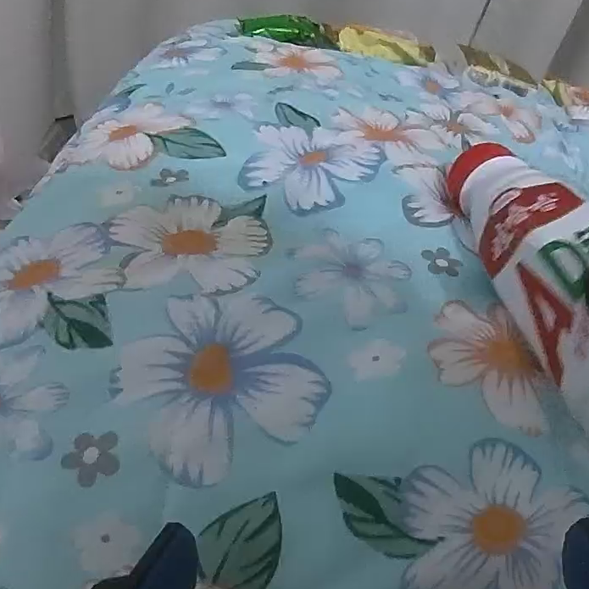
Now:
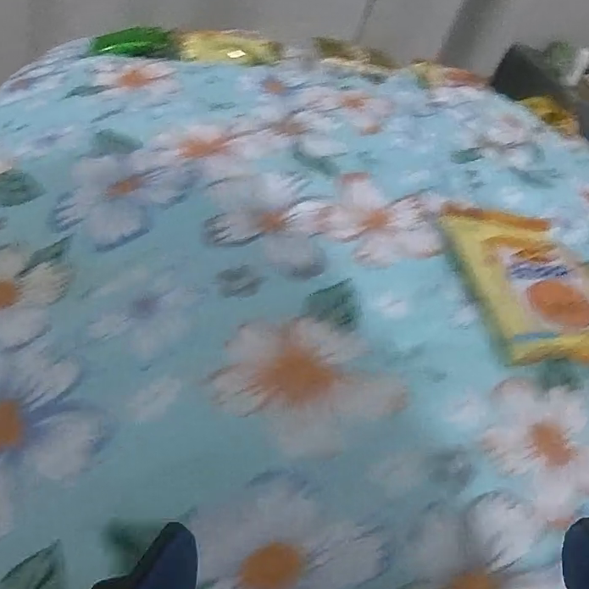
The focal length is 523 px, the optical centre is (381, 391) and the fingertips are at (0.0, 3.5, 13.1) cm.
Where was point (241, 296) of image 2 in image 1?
[446, 274]
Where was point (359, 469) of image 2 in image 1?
[568, 443]
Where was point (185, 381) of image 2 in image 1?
[402, 347]
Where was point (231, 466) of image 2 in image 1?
[455, 430]
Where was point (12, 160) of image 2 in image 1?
[185, 118]
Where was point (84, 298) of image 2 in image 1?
[288, 256]
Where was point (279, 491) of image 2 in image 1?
[499, 457]
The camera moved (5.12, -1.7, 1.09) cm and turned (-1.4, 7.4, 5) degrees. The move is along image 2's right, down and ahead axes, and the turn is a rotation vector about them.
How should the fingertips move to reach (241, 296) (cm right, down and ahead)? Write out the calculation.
In image 1: (446, 274)
Lens distortion: small
Corrected for the turn = (446, 274) rotated by (1.4, -7.4, -5) degrees = (367, 259)
Shift in x = 367 − 241 = 126 px
Pixels from centre = 367 − 381 = -14 px
Depth = (focal length × move right − pixels from centre × move ahead) ÷ shift = (523 × 5.12 − (-14) × 1.09) ÷ 126 = (2677.76 − (-15.26)) ÷ 126 = 2693.02 ÷ 126 = 21.4 cm
Right of the camera ≈ -5.9 cm
Down from the camera ≈ -4.1 cm
Offset = (right, down, depth) − fingertips = (-5.9, -4.1, 21.4) − (0.0, 3.5, 13.1) = (-5.9, -7.6, 8.3) cm
Between the fingers? no
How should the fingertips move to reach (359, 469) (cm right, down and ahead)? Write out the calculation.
In image 1: (568, 443)
Lens distortion: small
Corrected for the turn = (568, 443) rotated by (1.4, -7.4, -5) degrees = (498, 415)
Shift in x = 498 − 359 = 139 px
Pixels from centre = 498 − 381 = 117 px
Depth = (focal length × move right − pixels from centre × move ahead) ÷ shift = (523 × 5.12 − 117 × 1.09) ÷ 139 = (2677.76 − 127.53) ÷ 139 = 2550.23 ÷ 139 = 18.3 cm
Right of the camera = (x − centre x) × depth ÷ focal length = (359 − 381) × 18.3 ÷ 523 = -0.8 cm
Down from the camera = (y − centre y) × depth ÷ focal length = (469 − 391) × 18.3 ÷ 523 = 2.7 cm
Offset = (right, down, depth) − fingertips = (-0.8, 2.7, 18.3) − (0.0, 3.5, 13.1) = (-0.8, -0.8, 5.2) cm
Between the fingers? no
